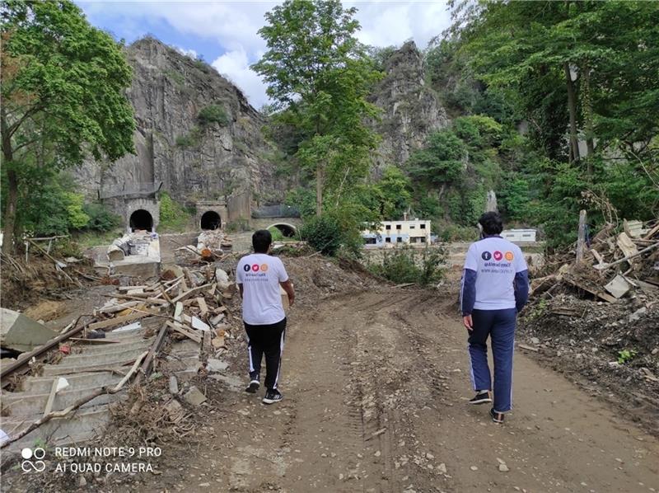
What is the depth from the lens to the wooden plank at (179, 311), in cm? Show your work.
Opposite edges: (180, 301), (177, 321)
Real span across the line of sight ≈ 35.2 cm
Span in the image = √((180 - 177)² + (321 - 301)²) = 20 px
Focal length ≈ 420 px
Depth = focal length × real span / span in the image = 420 × 35.2 / 20 = 739.2 cm
